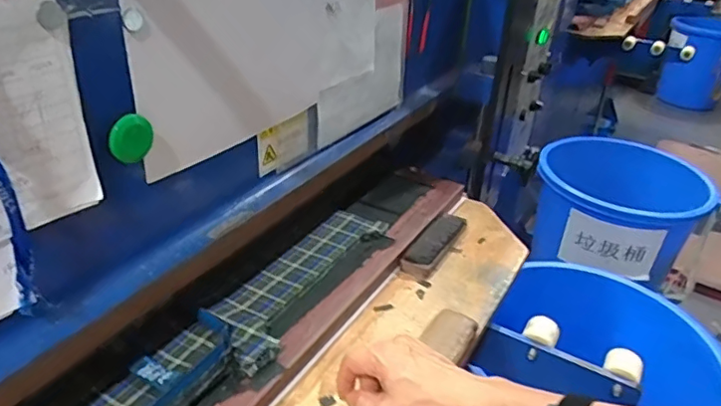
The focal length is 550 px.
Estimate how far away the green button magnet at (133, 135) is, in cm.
44.2
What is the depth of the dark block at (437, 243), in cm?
78.5
